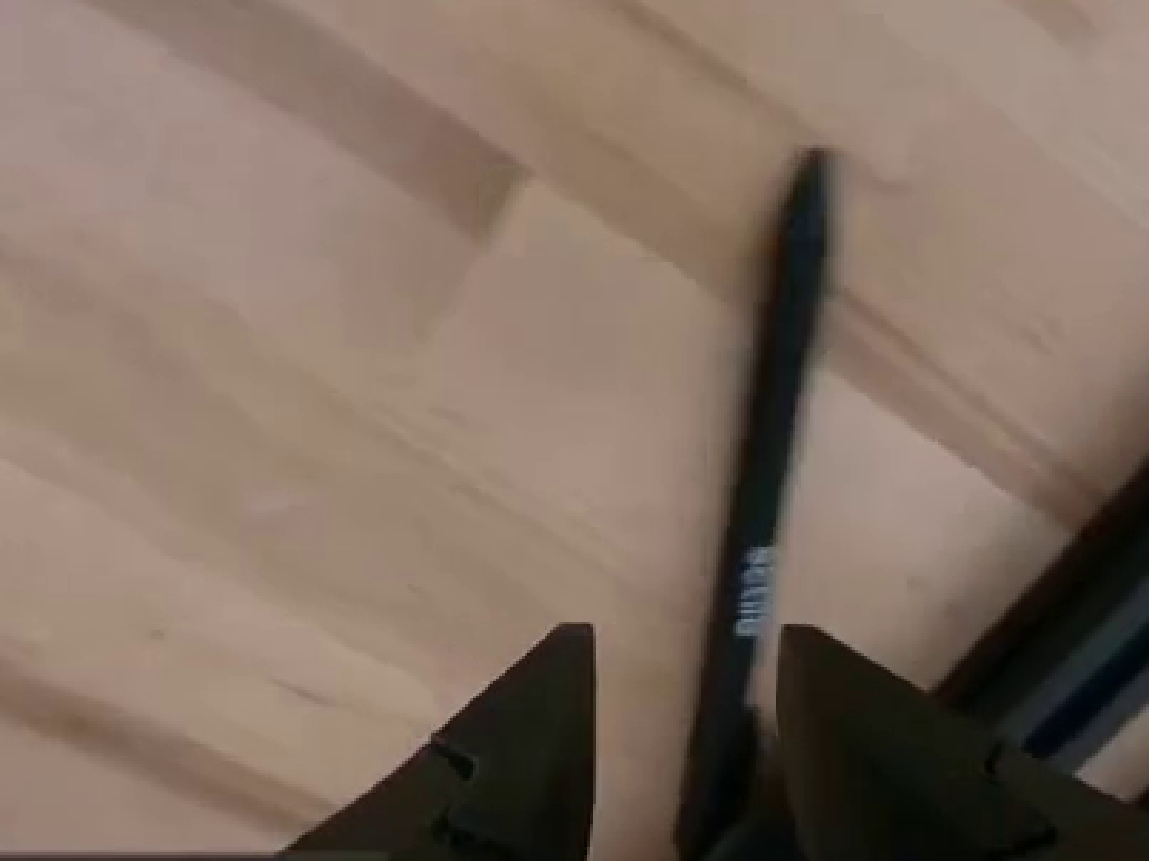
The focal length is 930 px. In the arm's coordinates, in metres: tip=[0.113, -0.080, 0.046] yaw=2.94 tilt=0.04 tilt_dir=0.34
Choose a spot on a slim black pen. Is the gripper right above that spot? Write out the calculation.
Slim black pen: at (754, 597)
Going straight down, the gripper lands at: (676, 481)
Offset right in the picture ≈ 0.015 m
Offset up in the picture ≈ -0.022 m
Picture right, in the arm's axes = (cos(yaw), sin(yaw)) = (cos(2.94), sin(2.94)) = (-0.980, 0.200)
Picture up, in the arm's axes = (-sin(yaw), cos(yaw)) = (-0.200, -0.980)
Move = offset right * picture right + offset up * picture up = 0.015 * (-0.980, 0.200) + (-0.022) * (-0.200, -0.980) = (-0.010, 0.025) m
New position = tip + move = (0.113, -0.080) + (-0.010, 0.025) = (0.103, -0.055) m
Length of the move = sqrt((-0.010)^2 + 0.025^2) = 0.027 m
Lined up (within 0.02 m)? 0.027 >= 0.02, so no
